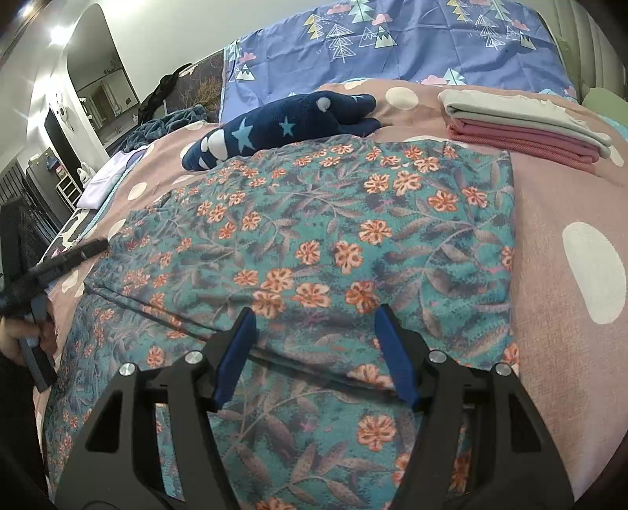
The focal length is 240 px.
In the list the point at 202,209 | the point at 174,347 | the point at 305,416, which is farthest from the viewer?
the point at 202,209

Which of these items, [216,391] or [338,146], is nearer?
[216,391]

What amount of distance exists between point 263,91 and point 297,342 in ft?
3.28

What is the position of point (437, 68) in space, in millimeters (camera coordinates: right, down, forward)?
(416, -615, 570)

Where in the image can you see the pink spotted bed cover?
(557, 220)

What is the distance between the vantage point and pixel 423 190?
0.469 ft

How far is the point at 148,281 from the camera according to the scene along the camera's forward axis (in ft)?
0.59

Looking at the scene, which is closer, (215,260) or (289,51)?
(215,260)

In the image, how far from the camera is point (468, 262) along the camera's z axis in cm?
10.2

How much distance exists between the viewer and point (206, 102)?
0.92 meters

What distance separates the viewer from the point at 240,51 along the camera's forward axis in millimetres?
772

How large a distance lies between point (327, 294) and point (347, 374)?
43 mm

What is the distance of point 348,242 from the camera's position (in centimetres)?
13.9

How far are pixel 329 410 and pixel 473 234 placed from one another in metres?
0.11

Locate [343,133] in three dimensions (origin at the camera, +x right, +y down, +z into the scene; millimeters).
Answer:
(38, -154, 293)

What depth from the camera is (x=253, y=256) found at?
16.2 cm

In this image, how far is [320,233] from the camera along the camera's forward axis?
0.15 metres

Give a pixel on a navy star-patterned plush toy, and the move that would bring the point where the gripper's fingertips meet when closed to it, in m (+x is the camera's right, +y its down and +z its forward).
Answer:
[287, 122], offset (-0.038, -0.206, 0.160)

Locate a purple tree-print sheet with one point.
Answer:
[393, 43]

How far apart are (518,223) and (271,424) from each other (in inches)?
6.17
